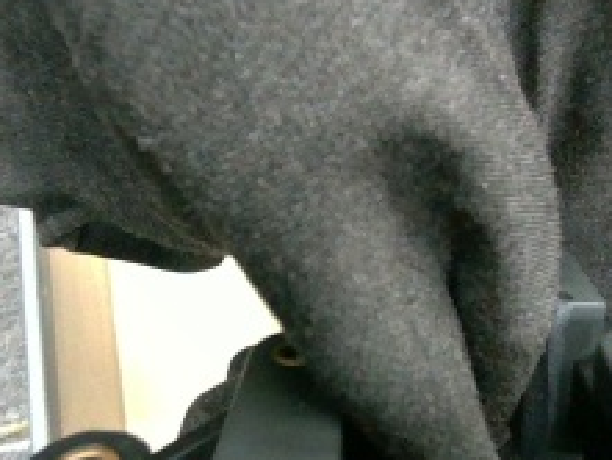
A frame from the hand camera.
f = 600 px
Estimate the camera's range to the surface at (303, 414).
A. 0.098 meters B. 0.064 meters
B
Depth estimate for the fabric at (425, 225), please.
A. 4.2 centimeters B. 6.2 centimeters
B
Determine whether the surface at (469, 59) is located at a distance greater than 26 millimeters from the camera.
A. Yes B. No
A
